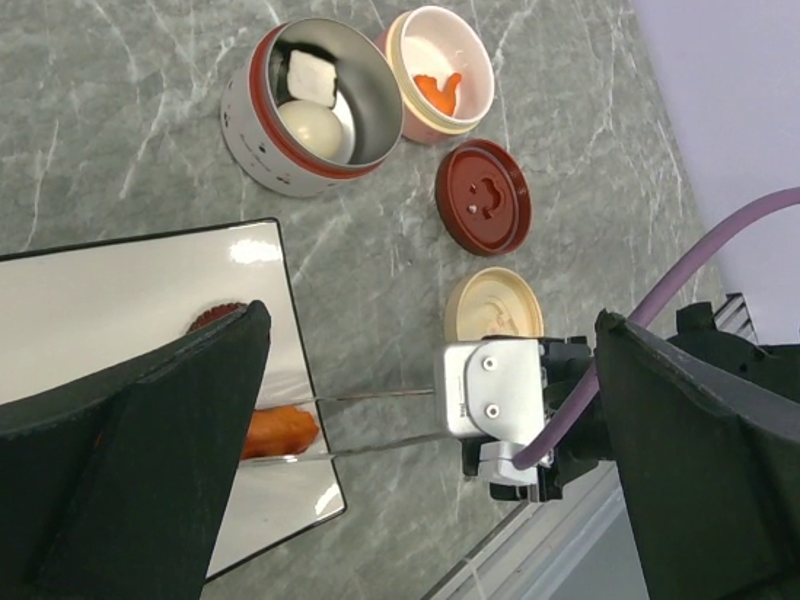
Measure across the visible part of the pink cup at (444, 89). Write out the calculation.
Physical size ≈ 11.6 cm
Edges: (425, 6), (455, 136)
Apparent size = √((455 - 425)² + (136 - 6)²) = 133 px
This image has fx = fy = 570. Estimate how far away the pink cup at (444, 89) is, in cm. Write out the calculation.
Distance = focal length × physical size / apparent size = 570 × 11.6 / 133 = 49.7 cm
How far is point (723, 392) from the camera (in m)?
0.090
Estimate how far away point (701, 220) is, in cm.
91.1
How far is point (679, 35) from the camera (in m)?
0.904
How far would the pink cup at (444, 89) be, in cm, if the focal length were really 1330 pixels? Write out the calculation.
Distance = focal length × physical size / apparent size = 1330 × 11.6 / 133 = 116.0 cm
